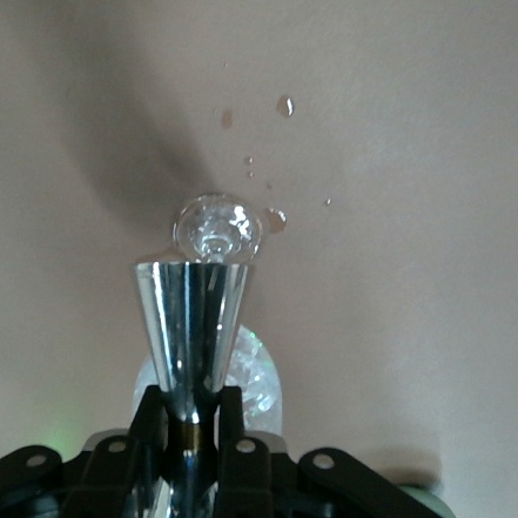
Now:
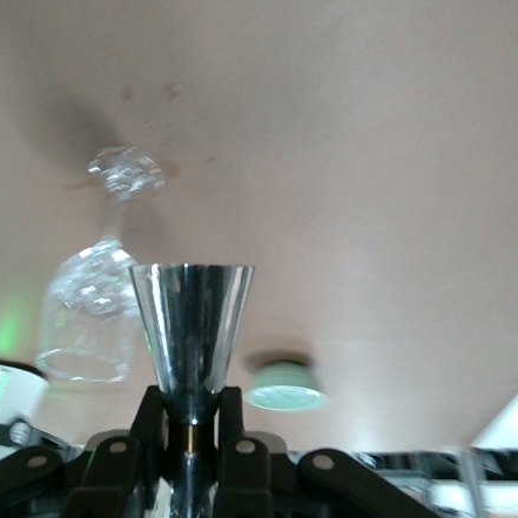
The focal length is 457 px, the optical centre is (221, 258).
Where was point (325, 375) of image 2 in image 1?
[454, 500]
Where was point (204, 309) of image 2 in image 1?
moved
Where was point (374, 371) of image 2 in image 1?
out of view
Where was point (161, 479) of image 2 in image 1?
moved
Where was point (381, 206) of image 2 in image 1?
out of view
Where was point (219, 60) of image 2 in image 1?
[349, 56]
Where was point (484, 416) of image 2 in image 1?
out of view
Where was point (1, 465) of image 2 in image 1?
on the gripper
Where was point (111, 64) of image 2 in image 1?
[209, 78]
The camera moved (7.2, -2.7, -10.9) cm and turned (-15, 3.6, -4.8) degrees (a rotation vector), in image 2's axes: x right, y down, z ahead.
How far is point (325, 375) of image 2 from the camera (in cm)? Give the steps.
Same point in image 1: (454, 500)
Lens distortion: small
With the camera's turn undone = (454, 500) rotated by (15, -3.6, 4.8) degrees = (385, 373)
Shift in x = 385 - 325 = 60 px
Pixels from centre = 385 - 221 = 164 px
Depth = (focal length × move right - pixels from centre × move ahead) / shift = (457 × 7.2 - 164 × (-10.9)) / 60 = (3290.4 - (-1787.6)) / 60 = 5078 / 60 = 84.6 cm
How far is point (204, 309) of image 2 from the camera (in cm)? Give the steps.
Same point in image 1: it moved, so can't triangulate
Depth by eye ≈ 13.9 cm
